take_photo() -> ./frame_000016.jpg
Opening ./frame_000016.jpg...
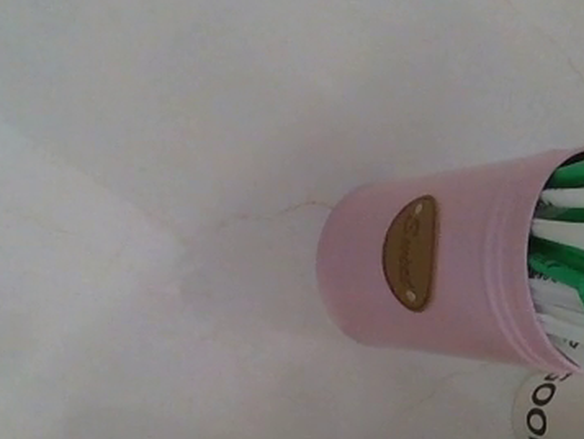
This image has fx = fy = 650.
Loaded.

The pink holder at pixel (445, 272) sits 0.30 m from the camera.
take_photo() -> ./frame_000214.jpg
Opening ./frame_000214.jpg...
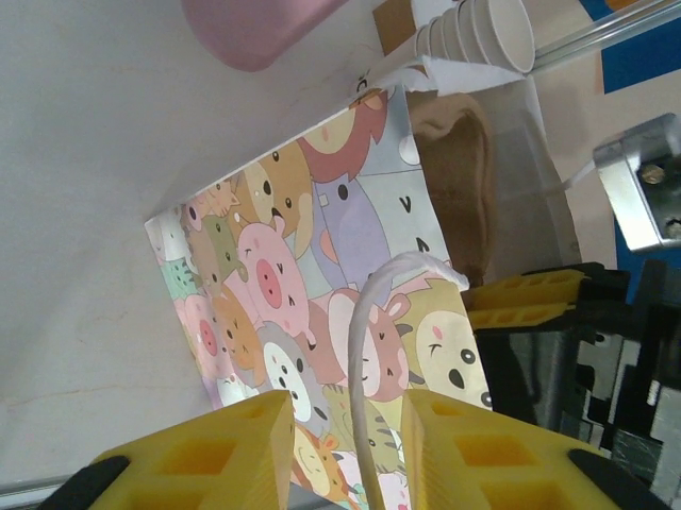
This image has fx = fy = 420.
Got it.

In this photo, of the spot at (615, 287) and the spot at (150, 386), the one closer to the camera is the spot at (615, 287).
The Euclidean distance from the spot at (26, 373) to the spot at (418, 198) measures 0.29 m.
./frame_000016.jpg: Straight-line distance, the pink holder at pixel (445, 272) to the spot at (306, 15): 0.19 m.
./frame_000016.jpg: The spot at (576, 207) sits 0.25 m from the camera.
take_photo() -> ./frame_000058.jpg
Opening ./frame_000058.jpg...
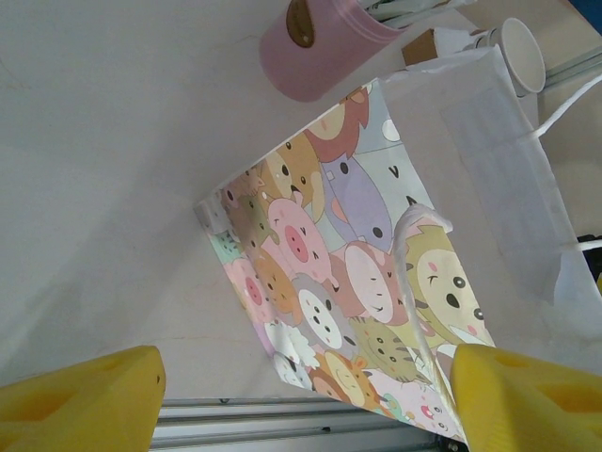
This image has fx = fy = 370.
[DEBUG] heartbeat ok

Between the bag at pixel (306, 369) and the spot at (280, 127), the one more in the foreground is the bag at pixel (306, 369).
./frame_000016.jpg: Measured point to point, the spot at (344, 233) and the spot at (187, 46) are 0.14 m apart.
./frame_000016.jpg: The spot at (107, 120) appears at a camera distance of 0.34 m.
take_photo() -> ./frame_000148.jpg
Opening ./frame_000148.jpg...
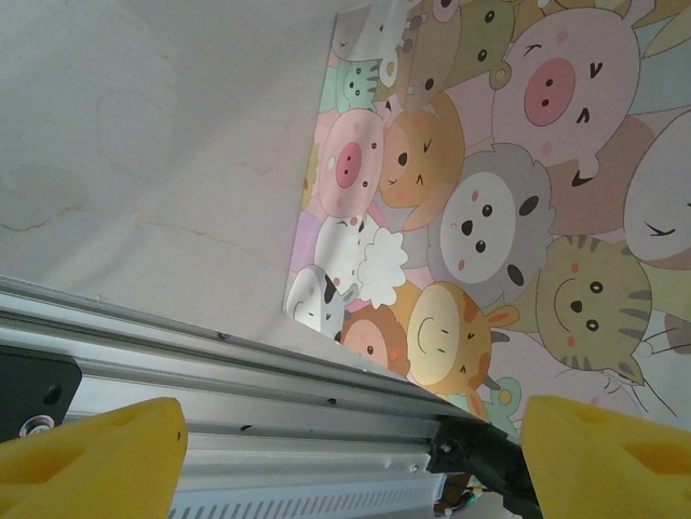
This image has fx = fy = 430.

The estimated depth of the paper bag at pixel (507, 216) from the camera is 0.18 m.
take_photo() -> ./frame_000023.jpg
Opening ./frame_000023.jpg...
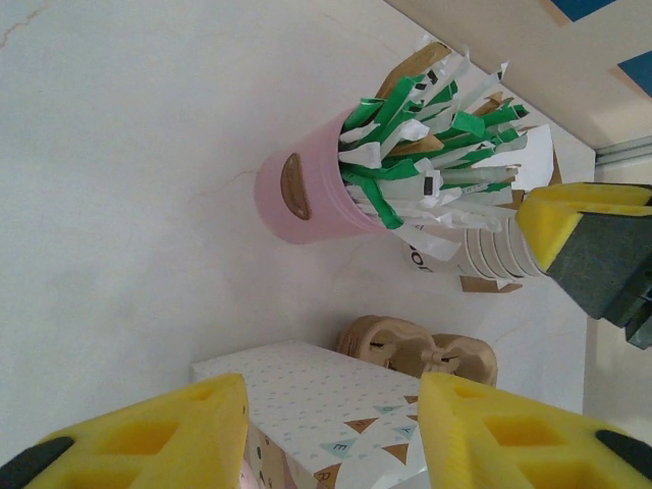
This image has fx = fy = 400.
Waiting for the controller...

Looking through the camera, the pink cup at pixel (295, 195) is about 0.34 m away.
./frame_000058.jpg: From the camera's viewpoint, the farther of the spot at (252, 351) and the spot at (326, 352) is the spot at (252, 351).
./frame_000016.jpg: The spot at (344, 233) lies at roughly 0.38 m from the camera.
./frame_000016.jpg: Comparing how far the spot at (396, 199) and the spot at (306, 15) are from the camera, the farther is the spot at (306, 15).
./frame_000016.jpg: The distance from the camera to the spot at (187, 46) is 0.36 m.
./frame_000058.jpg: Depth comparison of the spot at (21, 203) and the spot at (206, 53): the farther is the spot at (206, 53).
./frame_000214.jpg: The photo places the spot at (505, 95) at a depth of 0.21 m.
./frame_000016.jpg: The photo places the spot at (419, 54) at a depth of 0.45 m.
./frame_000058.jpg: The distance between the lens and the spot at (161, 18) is 0.39 m.
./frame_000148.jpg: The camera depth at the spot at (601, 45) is 0.16 m.
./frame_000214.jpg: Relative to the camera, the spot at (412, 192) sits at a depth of 0.13 m.
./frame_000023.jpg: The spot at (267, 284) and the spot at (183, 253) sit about 0.09 m from each other.
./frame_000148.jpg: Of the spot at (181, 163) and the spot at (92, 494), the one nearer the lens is the spot at (92, 494).
